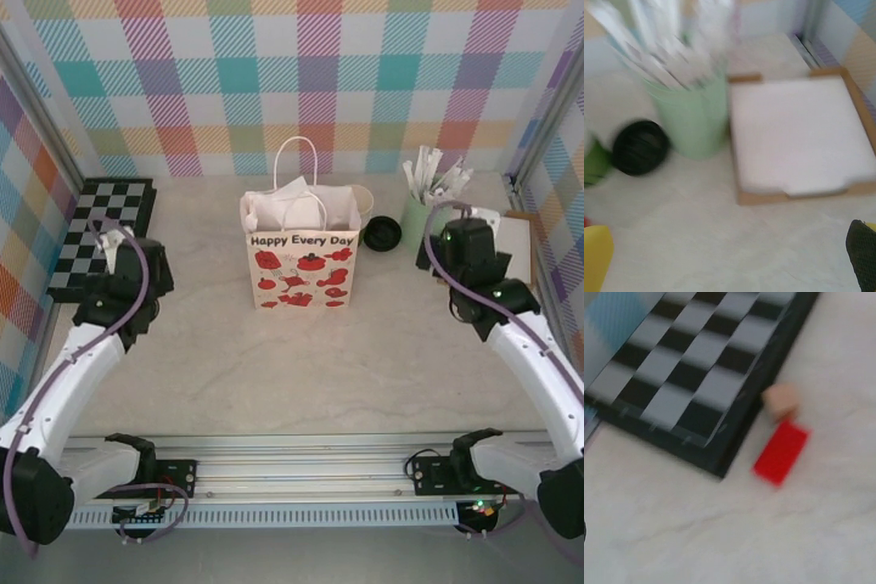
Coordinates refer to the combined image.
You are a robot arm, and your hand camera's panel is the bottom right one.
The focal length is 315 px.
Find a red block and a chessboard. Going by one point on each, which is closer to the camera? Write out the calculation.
Red block: pixel (781, 451), depth ≈ 30.6 cm
Chessboard: pixel (707, 345), depth ≈ 35.9 cm
Comparison: 30.6 < 35.9
Closer to the camera: red block
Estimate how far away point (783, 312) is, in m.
0.370
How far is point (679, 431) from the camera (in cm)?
30.8
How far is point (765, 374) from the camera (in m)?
0.333
